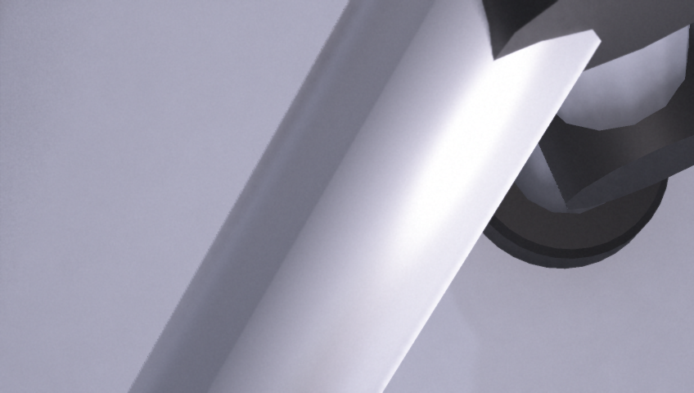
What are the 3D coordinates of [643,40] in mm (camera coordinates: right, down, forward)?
(79, -42, 374)

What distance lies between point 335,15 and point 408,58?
16.97 inches

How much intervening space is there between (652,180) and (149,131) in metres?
0.280

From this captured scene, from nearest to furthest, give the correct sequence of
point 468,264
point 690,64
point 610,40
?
point 610,40
point 690,64
point 468,264

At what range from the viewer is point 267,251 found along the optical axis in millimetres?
358

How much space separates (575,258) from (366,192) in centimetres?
37.2

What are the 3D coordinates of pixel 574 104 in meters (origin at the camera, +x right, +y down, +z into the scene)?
(0.083, -0.034, 0.512)

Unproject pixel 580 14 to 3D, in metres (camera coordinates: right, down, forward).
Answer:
(0.055, -0.043, 0.329)

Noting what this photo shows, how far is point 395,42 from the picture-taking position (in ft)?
1.120

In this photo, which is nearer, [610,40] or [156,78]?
[610,40]

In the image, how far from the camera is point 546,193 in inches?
26.73

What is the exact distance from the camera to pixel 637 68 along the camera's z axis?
1.506 feet

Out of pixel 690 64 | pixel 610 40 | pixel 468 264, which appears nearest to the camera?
pixel 610 40

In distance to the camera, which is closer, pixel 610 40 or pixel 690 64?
pixel 610 40

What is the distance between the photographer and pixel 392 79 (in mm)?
341

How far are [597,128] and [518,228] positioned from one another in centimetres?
16.2

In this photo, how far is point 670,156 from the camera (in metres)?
0.566

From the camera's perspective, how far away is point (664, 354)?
2.364ft

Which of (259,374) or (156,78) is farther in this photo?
(156,78)

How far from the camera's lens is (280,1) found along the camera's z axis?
0.767 metres

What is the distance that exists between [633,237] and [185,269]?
0.232 m

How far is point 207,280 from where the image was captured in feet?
1.223

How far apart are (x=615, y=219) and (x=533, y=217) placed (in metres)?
0.041
